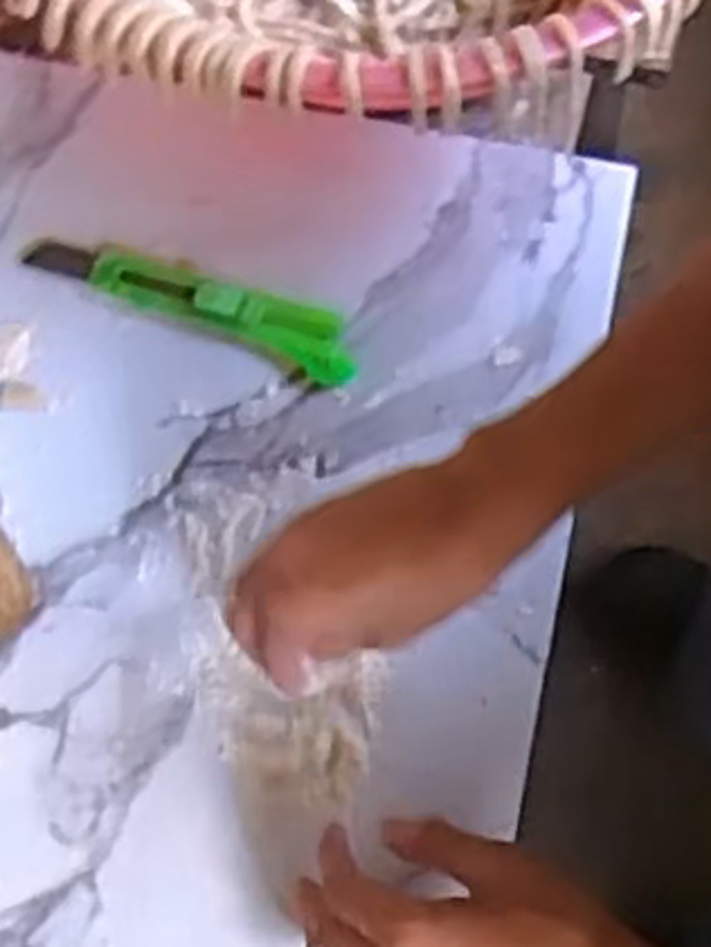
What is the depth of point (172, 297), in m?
0.680
